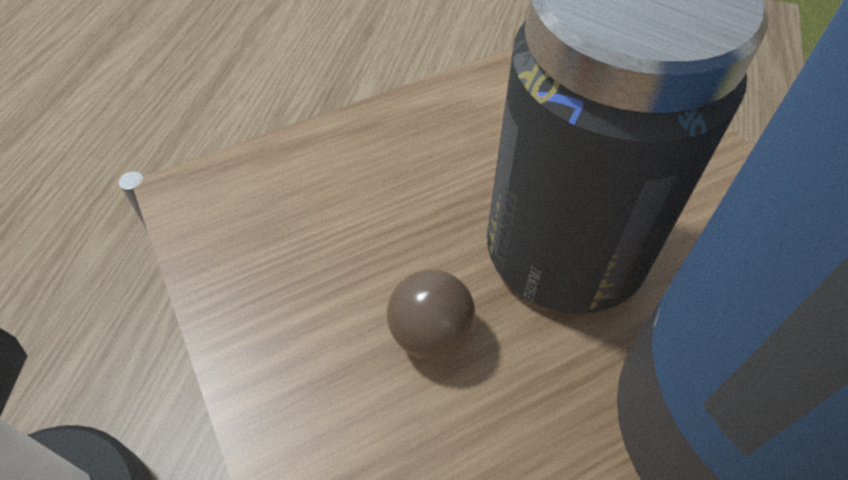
How far away from the viewer does the jar located at (610, 138) sit? Roughly is fine. Answer in a sentence.
That's 15 cm.
What's the z-distance of the ball located at (431, 314) from the camera? Roughly is fine. Tell me briefly.
Close to 19 cm.
How far away does pixel (483, 84) sit from the point where this was shot? Roughly is fine. Tell me briefly.
Depth: 30 cm.
